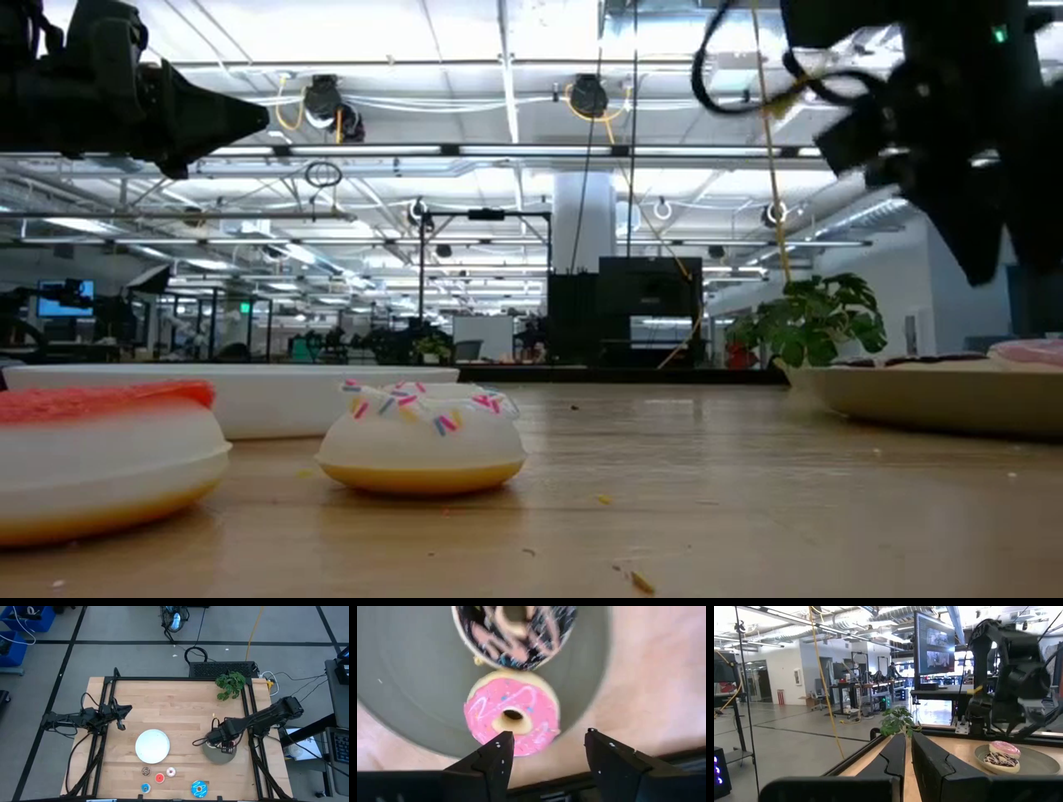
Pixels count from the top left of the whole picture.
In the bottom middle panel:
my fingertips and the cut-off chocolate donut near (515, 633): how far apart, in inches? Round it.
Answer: 3 inches
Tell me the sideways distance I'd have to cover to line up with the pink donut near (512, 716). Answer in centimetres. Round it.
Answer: left by 3 centimetres
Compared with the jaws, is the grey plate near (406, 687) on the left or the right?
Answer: left
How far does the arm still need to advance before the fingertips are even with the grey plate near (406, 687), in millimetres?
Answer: 55 millimetres
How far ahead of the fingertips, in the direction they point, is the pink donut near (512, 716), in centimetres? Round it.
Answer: 4 centimetres
